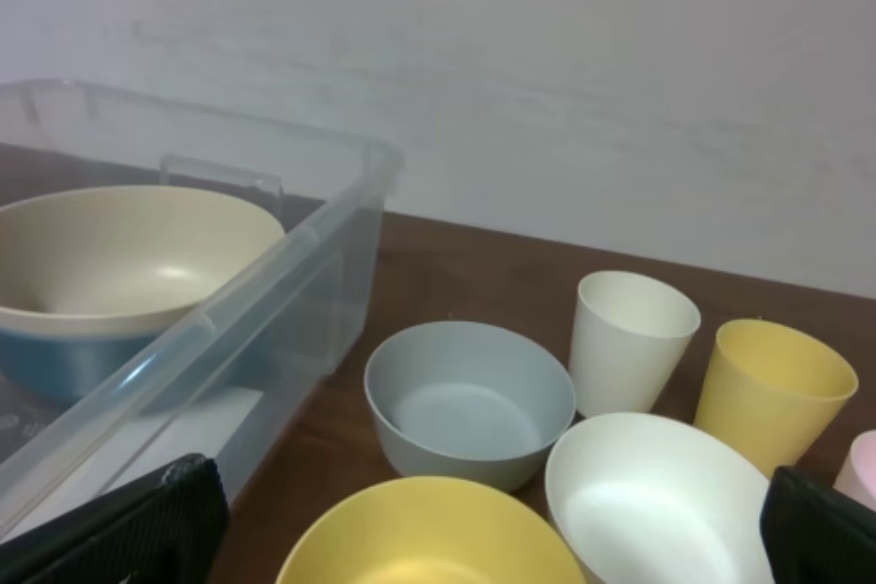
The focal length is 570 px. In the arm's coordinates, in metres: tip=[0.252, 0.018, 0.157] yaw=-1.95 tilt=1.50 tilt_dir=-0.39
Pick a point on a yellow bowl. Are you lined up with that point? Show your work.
Yellow bowl: at (430, 557)
Going straight down, the gripper lands: below the picture
Gap right in the picture ≈ -0.011 m
Gap up in the picture ≈ 0.106 m
Picture right, in the arm's axes = (cos(yaw), sin(yaw)) = (cos(-1.95), sin(-1.95)) = (-0.370, -0.929)
Picture up, in the arm's axes = (-sin(yaw), cos(yaw)) = (0.929, -0.370)
Move = gap right × picture right + gap up × picture up = -0.011 × (-0.370, -0.929) + 0.106 × (0.929, -0.370) = (0.103, -0.029) m
Goal = tip + move = (0.252, 0.018) + (0.103, -0.029) = (0.355, -0.011) m
Length of the move = √(0.103² + (-0.029)²) = 0.107 m
Lined up (within 0.02 m)? 0.107 ≥ 0.02, so no
